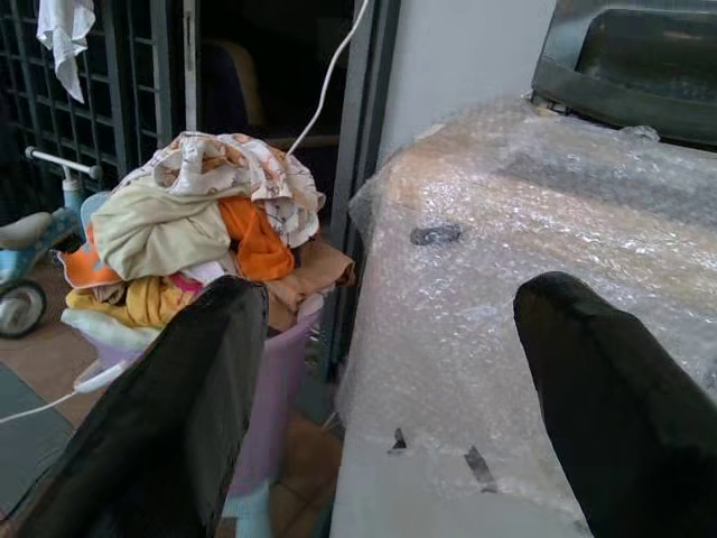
Tell me if the point at (103, 247) is beyond 0.2 m from the camera.
Yes.

How far back from the lens is the point at (467, 157) (m)? A rough figure will do.
0.44

Tell me the distance from the viewpoint to the point at (383, 453). [m] A rough figure will do.
0.53

Of the point at (497, 213) and the point at (616, 99), which has the smaller depth?
point at (497, 213)

Report the depth value at the point at (436, 187). [m] A rough figure will do.
0.45

How much distance separates the camera from the point at (465, 309) (m)? A rough figure will do.
0.44

